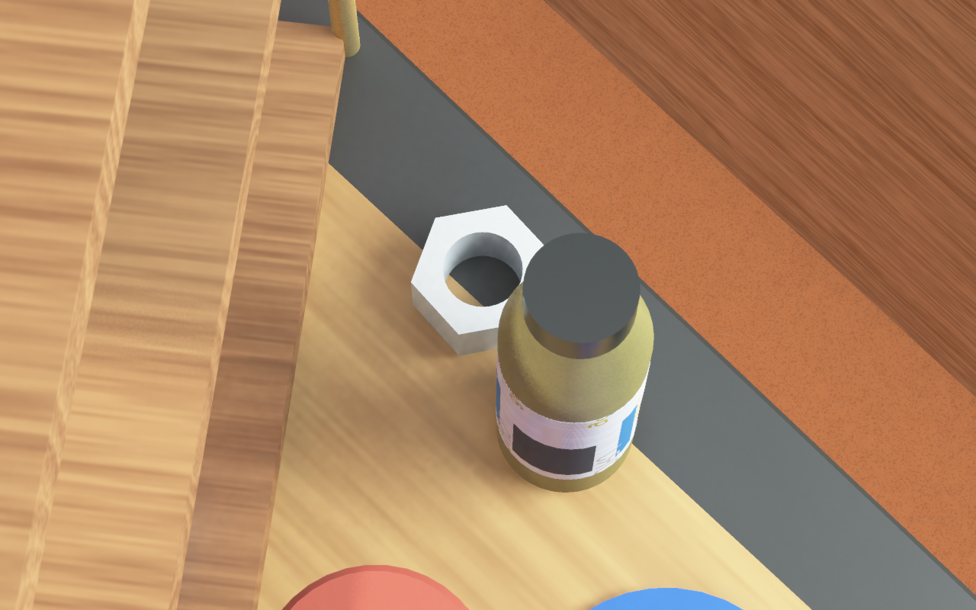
Which is closer to the camera if you compare pixel (310, 37) and the bottle at (572, 364)?
Looking at pixel (310, 37) and the bottle at (572, 364), the camera sits closer to the bottle at (572, 364).
Give the 3D distance separating the bottle at (572, 364) and the nut at (456, 248). No need to be exact.
A string stretched from the bottle at (572, 364) to the nut at (456, 248) would measure 12 cm.
I need to know which is nearer the camera, pixel (152, 454) or the nut at (456, 248).
Looking at pixel (152, 454) and the nut at (456, 248), the camera sits closer to pixel (152, 454).
what is distance of pixel (152, 46) to the camera
No need to be exact.
From where the picture was taken, pixel (152, 46) is about 56 cm away.
between pixel (604, 42) and pixel (572, 422) which is further from camera
Of pixel (604, 42) and pixel (572, 422), the one with the larger depth is pixel (604, 42).
I'd like to know the distance between pixel (593, 450) and pixel (310, 37). No need to be exact.
The actual distance between pixel (593, 450) and pixel (310, 37) is close to 17 cm.
pixel (658, 357) further than 170 cm from cam
No
